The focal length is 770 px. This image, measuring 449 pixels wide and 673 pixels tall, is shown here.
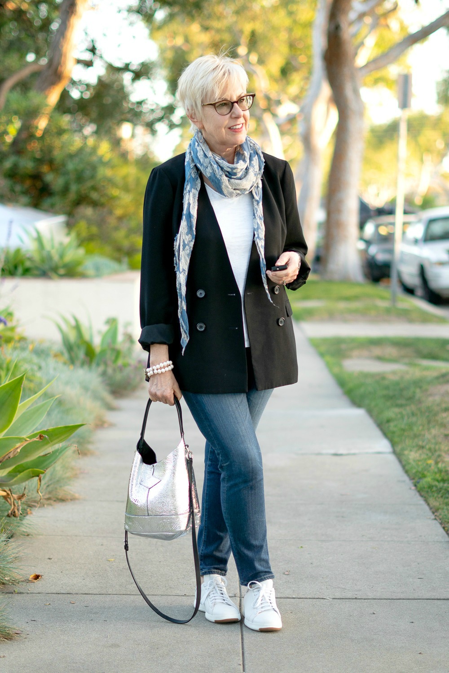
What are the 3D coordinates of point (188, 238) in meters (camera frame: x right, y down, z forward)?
(-0.12, -0.34, 2.68)

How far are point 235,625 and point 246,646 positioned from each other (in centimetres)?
18

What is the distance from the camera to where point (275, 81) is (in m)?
34.5

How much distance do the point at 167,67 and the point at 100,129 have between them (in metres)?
11.6

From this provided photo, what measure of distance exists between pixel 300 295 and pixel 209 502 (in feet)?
42.3

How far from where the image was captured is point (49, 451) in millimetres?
3793

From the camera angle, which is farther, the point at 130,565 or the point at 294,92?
the point at 294,92

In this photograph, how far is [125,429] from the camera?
19.2 ft

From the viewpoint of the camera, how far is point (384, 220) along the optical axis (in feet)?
73.4

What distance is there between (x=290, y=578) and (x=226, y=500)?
0.76 meters

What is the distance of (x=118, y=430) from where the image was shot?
582 cm

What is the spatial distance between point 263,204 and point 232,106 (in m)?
0.38

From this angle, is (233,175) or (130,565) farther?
(130,565)

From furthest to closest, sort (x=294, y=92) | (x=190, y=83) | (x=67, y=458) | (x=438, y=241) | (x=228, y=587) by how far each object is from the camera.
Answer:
(x=294, y=92) → (x=438, y=241) → (x=67, y=458) → (x=228, y=587) → (x=190, y=83)

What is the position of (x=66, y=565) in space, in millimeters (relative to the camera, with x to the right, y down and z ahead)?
(-703, 1019, 3438)

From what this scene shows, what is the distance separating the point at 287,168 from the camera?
9.79ft

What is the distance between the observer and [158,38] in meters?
33.2

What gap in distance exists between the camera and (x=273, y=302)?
9.29ft

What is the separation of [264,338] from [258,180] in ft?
1.87

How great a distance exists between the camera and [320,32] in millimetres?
21516

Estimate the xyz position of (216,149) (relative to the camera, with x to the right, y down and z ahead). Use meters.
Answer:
(-0.03, -0.67, 2.77)

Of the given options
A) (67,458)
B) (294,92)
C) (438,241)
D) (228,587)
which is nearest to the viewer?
(228,587)

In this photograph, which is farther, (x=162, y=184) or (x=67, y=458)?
(x=67, y=458)
